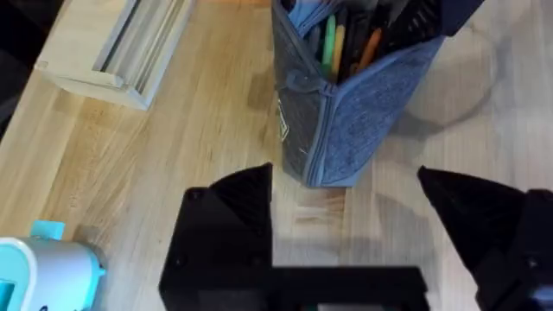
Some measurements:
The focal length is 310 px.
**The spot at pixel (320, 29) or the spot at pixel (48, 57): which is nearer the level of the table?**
It's the spot at pixel (320, 29).

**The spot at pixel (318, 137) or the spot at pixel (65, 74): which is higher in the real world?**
The spot at pixel (318, 137) is higher.

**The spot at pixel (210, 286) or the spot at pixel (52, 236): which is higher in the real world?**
The spot at pixel (210, 286) is higher.

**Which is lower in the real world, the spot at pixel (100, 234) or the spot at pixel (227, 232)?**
It's the spot at pixel (100, 234).

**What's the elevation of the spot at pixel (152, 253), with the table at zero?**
It's 0.0cm up.

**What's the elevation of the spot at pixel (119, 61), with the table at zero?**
It's 3.8cm up.

